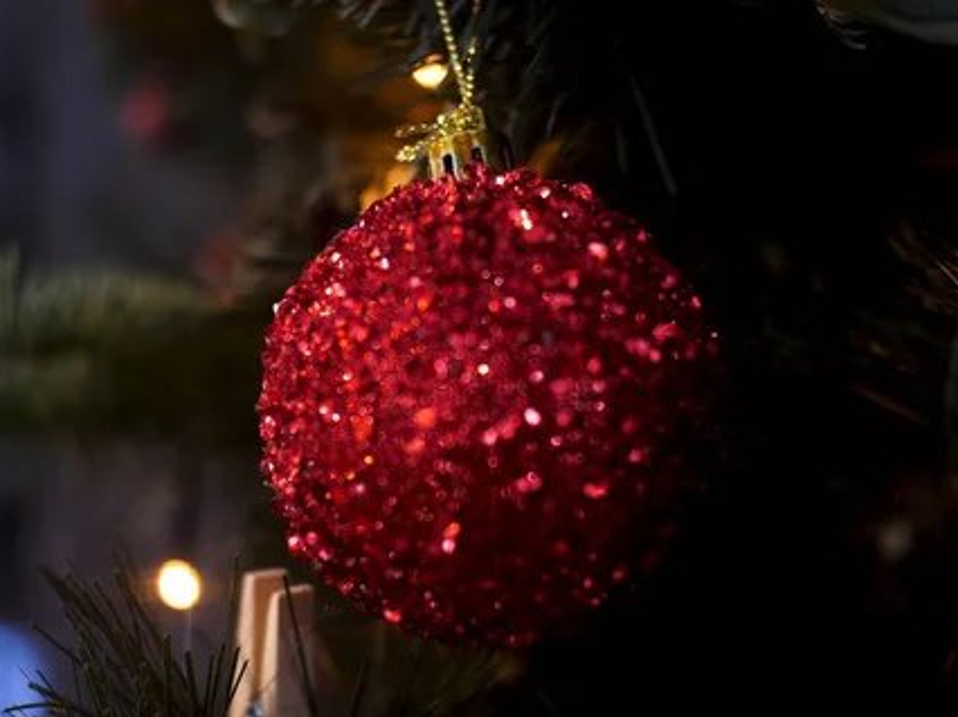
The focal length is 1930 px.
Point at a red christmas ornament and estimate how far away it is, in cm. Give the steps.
Position in the image: (484, 405)
Edge pixels: (408, 625), (561, 185)
Span in the image = sqrt((561 - 408)^2 + (625 - 185)^2) = 466 px
Physical span: about 7.8 cm
Depth = focal length * physical span / span in the image = 1930 * 7.8 / 466 = 32.3 cm
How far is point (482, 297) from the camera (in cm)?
31.9
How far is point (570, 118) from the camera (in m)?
0.39
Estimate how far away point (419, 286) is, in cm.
32.1
